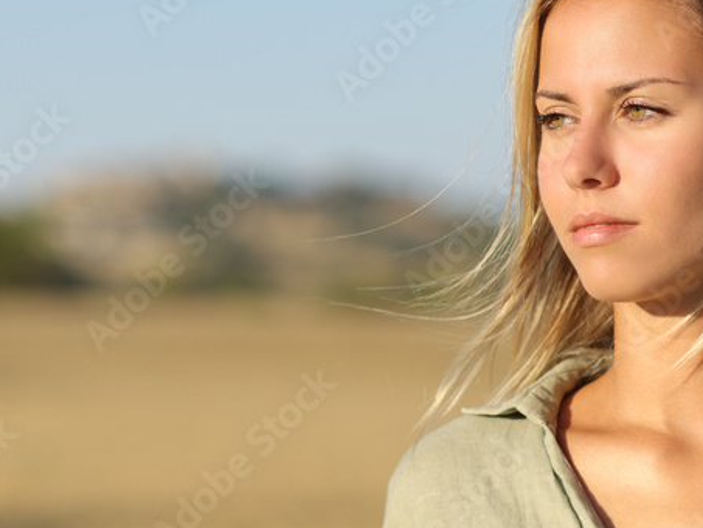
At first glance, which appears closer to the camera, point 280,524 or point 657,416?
point 657,416

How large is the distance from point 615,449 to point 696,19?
2.32 ft

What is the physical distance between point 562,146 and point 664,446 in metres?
0.52

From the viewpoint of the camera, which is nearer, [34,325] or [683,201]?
[683,201]

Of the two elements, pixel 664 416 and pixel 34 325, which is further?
pixel 34 325

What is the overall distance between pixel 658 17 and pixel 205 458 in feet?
87.4

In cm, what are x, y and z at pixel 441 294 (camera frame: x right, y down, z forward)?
(17, 6, 268)

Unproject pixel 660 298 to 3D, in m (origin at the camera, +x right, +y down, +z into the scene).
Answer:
(0.51, 0.06, 2.35)

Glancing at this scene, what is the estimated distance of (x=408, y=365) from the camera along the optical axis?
5580 cm

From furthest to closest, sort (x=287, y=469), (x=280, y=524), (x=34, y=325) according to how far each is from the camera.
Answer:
(x=34, y=325) → (x=287, y=469) → (x=280, y=524)

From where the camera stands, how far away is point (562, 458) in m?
2.32

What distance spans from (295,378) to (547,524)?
51804 mm

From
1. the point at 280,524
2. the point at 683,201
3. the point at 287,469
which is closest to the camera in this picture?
the point at 683,201

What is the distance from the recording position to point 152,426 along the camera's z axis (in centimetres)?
3445

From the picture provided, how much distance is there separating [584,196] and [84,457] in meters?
26.6

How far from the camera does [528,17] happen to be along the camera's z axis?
242 centimetres

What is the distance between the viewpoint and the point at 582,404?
2.51 metres

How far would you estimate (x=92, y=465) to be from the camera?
26.4 metres

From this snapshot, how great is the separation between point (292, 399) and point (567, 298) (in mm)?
41846

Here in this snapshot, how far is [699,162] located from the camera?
86.6 inches

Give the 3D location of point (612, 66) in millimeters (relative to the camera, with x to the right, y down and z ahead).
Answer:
(408, -310, 2225)

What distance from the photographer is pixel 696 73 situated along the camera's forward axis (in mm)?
2203

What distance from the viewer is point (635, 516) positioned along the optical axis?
89.0 inches
